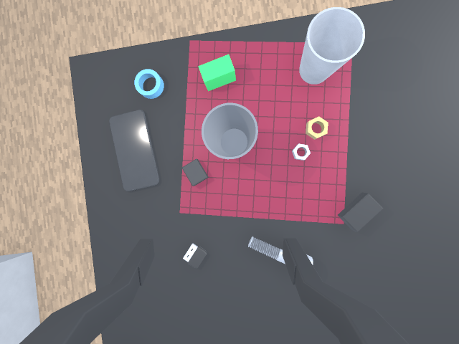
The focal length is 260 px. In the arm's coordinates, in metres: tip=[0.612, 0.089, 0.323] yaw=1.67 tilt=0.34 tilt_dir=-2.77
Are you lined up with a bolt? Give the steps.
Bolt: pixel (269, 249)
Where the gripper would land: (240, 195)
Gap right in the image: about 0.048 m
Gap up in the image: about -0.087 m
Image right, in the arm's axes = (cos(yaw), sin(yaw)) = (cos(1.67), sin(1.67)) = (-0.099, 0.995)
Image up, in the arm's axes = (-sin(yaw), cos(yaw)) = (-0.995, -0.099)
Move = gap right * image right + gap up * image up = 0.048 * (-0.099, 0.995) + (-0.087) * (-0.995, -0.099) = (0.082, 0.056) m
Goal = tip + move = (0.612, 0.089) + (0.082, 0.056) = (0.694, 0.145) m
Distance to move = sqrt(0.082^2 + 0.056^2) = 0.099 m
Lined up (within 0.02 m)? 0.099 >= 0.02, so no
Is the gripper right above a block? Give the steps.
Block: pixel (195, 172)
Where the gripper would land: (240, 195)
Gap right in the image: about -0.077 m
Gap up in the image: about 0.040 m
Image right, in the arm's axes = (cos(yaw), sin(yaw)) = (cos(1.67), sin(1.67)) = (-0.099, 0.995)
Image up, in the arm's axes = (-sin(yaw), cos(yaw)) = (-0.995, -0.099)
Move = gap right * image right + gap up * image up = -0.077 * (-0.099, 0.995) + 0.040 * (-0.995, -0.099) = (-0.032, -0.081) m
Goal = tip + move = (0.612, 0.089) + (-0.032, -0.081) = (0.580, 0.008) m
Distance to move = sqrt((-0.032)^2 + (-0.081)^2) = 0.087 m
Lined up (within 0.02 m)? 0.087 >= 0.02, so no
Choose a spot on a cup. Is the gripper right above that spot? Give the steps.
Cup: pixel (229, 130)
Where the gripper would land: (240, 195)
Gap right in the image: about -0.020 m
Gap up in the image: about 0.115 m
Image right, in the arm's axes = (cos(yaw), sin(yaw)) = (cos(1.67), sin(1.67)) = (-0.099, 0.995)
Image up, in the arm's axes = (-sin(yaw), cos(yaw)) = (-0.995, -0.099)
Move = gap right * image right + gap up * image up = -0.020 * (-0.099, 0.995) + 0.115 * (-0.995, -0.099) = (-0.112, -0.031) m
Goal = tip + move = (0.612, 0.089) + (-0.112, -0.031) = (0.500, 0.058) m
Distance to move = sqrt((-0.112)^2 + (-0.031)^2) = 0.116 m
Lined up (within 0.02 m)? 0.116 >= 0.02, so no
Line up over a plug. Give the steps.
Plug: pixel (195, 256)
Where the gripper would land: (240, 195)
Gap right in the image: about -0.079 m
Gap up in the image: about -0.107 m
Image right, in the arm's axes = (cos(yaw), sin(yaw)) = (cos(1.67), sin(1.67)) = (-0.099, 0.995)
Image up, in the arm's axes = (-sin(yaw), cos(yaw)) = (-0.995, -0.099)
Move = gap right * image right + gap up * image up = -0.079 * (-0.099, 0.995) + (-0.107) * (-0.995, -0.099) = (0.114, -0.068) m
Goal = tip + move = (0.612, 0.089) + (0.114, -0.068) = (0.726, 0.021) m
Distance to move = sqrt(0.114^2 + (-0.068)^2) = 0.133 m
Lined up already (within 0.02 m)? 0.133 >= 0.02, so no
